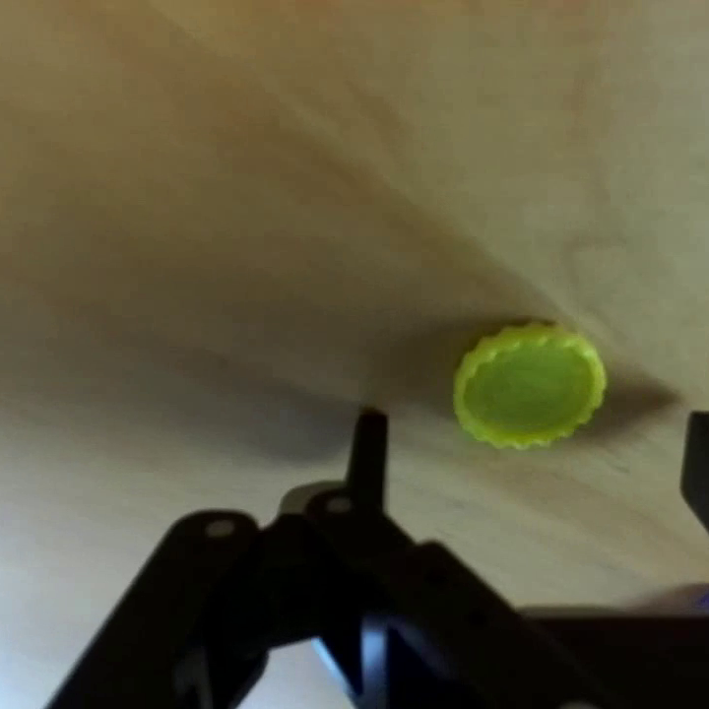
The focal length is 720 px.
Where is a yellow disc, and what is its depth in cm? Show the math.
Location: (530, 380)
Endpoints: (454, 396), (604, 374)
Apparent span = sqrt((604 - 454)^2 + (396 - 374)^2) = 152 px
Real span: about 3.2 cm
Depth = focal length * real span / apparent span = 720 * 3.2 / 152 = 15.2 cm
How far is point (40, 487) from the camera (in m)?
0.171
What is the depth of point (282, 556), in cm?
11.3
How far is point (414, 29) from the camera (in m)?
0.108
